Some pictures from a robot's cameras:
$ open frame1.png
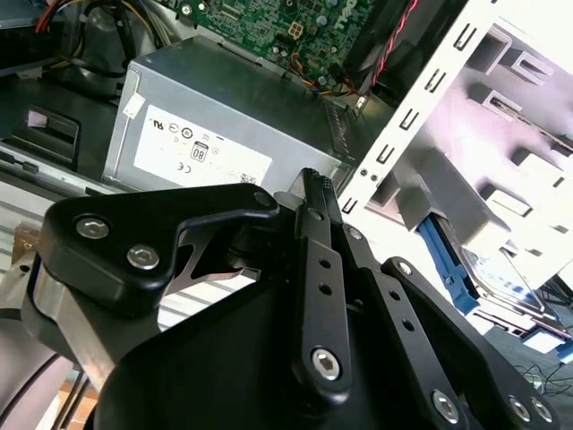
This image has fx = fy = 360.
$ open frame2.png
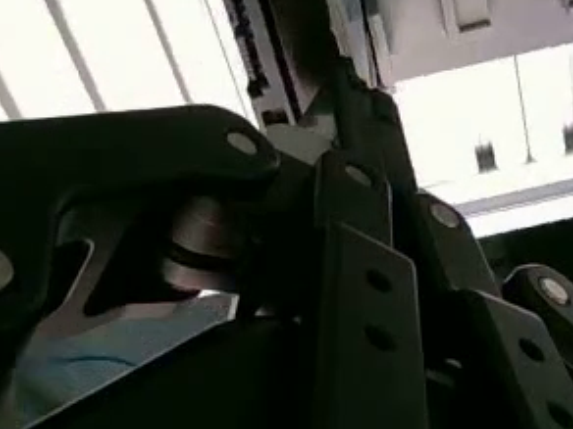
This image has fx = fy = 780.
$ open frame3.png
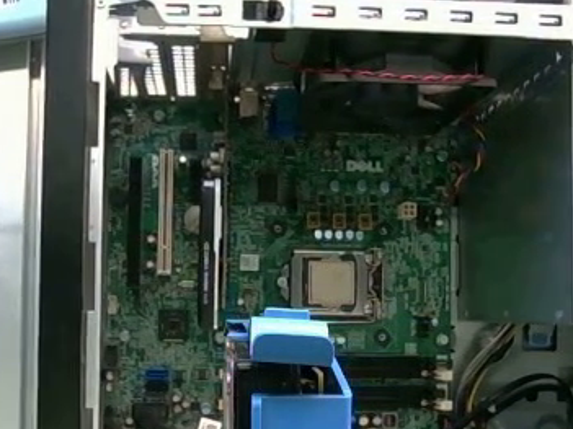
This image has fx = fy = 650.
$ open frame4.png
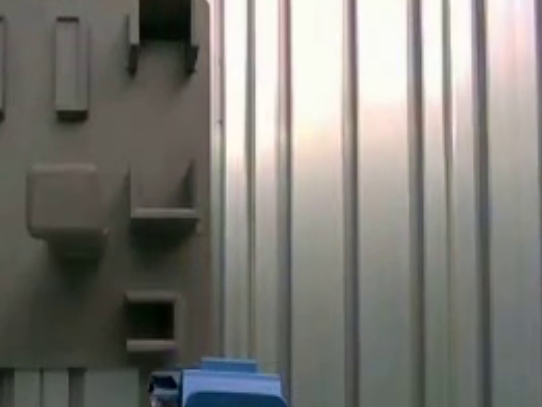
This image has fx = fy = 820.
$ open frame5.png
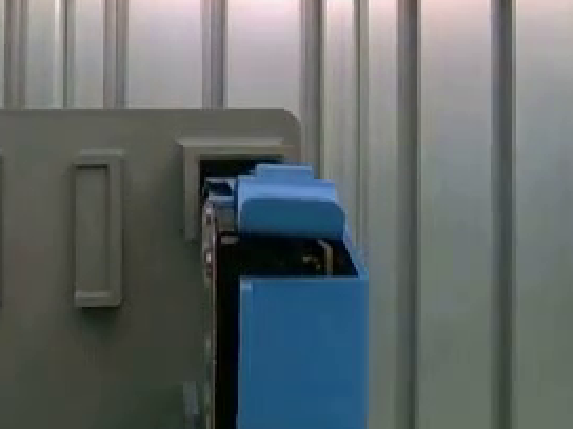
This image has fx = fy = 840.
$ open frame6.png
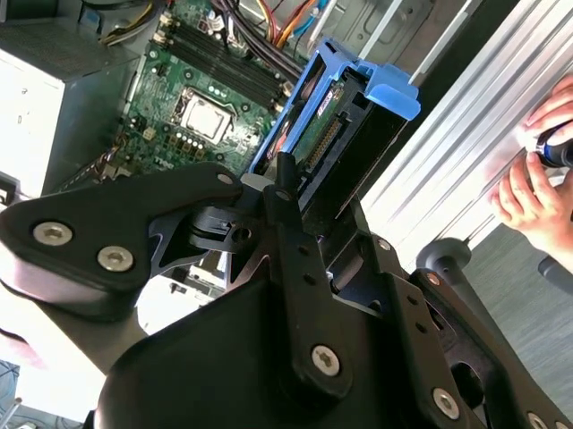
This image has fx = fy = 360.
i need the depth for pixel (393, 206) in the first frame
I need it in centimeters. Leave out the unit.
40.7

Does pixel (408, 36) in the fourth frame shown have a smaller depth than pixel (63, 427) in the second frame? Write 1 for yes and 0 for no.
0

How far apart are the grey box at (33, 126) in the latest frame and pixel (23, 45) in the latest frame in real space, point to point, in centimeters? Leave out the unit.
6.6

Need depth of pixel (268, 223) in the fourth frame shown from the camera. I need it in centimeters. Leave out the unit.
48.7

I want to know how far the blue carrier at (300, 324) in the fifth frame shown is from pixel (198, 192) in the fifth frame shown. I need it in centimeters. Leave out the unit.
19.3

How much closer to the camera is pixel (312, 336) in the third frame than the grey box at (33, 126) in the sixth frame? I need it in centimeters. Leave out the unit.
17.9

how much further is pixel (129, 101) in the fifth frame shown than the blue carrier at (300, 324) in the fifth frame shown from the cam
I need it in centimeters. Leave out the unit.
20.1

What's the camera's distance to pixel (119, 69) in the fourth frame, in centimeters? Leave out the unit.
47.8

